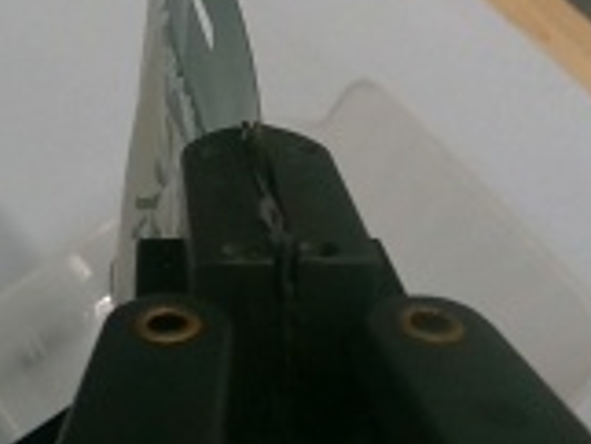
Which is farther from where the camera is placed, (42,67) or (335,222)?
(42,67)

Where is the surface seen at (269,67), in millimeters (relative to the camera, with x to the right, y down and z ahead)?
(-14, -79, 404)

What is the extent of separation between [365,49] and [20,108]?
0.181m

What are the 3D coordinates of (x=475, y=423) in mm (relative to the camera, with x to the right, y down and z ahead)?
(13, 15, 65)

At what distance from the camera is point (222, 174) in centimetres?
10.7

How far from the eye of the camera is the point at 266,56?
0.407m

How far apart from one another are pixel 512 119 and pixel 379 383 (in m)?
0.372

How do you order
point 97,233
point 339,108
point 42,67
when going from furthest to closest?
point 339,108, point 42,67, point 97,233

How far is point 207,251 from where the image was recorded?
3.34 inches

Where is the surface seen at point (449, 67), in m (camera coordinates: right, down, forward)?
(0.080, -0.082, 0.429)

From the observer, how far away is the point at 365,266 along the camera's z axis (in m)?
0.085

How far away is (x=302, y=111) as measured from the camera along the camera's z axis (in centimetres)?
39.7

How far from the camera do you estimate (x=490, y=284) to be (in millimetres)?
379

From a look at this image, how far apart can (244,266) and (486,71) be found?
14.76 inches

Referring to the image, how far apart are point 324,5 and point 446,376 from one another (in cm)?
38.1

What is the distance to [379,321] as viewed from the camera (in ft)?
0.255

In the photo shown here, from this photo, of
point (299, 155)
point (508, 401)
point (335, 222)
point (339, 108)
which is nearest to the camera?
point (508, 401)

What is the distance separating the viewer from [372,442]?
74 millimetres

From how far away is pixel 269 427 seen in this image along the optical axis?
0.280 ft

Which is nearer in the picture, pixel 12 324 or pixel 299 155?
pixel 299 155

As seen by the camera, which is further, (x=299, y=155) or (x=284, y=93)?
(x=284, y=93)
